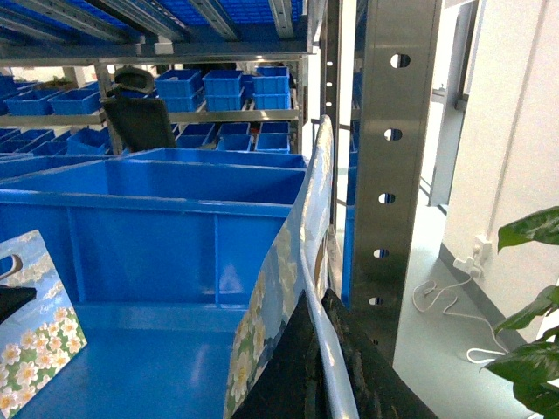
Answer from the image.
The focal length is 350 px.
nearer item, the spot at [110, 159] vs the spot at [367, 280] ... the spot at [367, 280]
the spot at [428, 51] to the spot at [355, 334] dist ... 0.215 m
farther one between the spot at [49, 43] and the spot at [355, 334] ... the spot at [49, 43]
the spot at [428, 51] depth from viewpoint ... 0.228 m
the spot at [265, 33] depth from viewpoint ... 0.876 m
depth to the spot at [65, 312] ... 0.414 m
